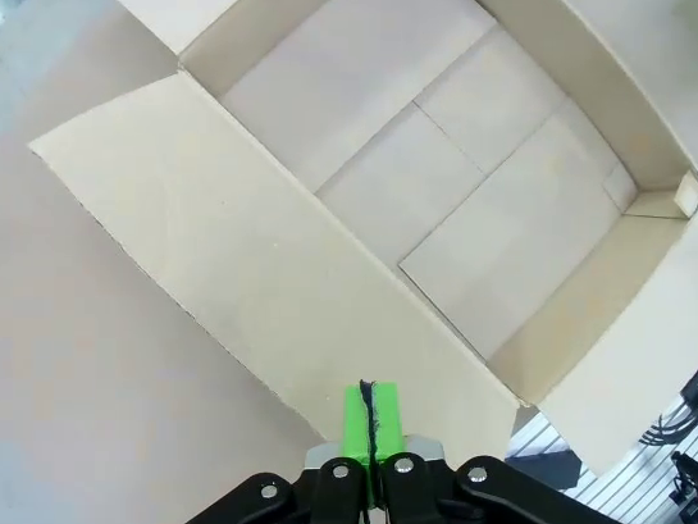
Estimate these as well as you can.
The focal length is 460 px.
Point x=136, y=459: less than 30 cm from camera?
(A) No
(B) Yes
A
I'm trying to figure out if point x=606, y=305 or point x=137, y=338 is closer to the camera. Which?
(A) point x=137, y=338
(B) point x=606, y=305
B
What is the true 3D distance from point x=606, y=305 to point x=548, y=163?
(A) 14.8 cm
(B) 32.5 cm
A
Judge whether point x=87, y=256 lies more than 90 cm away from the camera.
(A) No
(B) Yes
A
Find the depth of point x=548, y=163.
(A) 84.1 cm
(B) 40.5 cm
B
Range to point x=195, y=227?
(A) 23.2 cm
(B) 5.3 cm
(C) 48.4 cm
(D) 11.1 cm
A
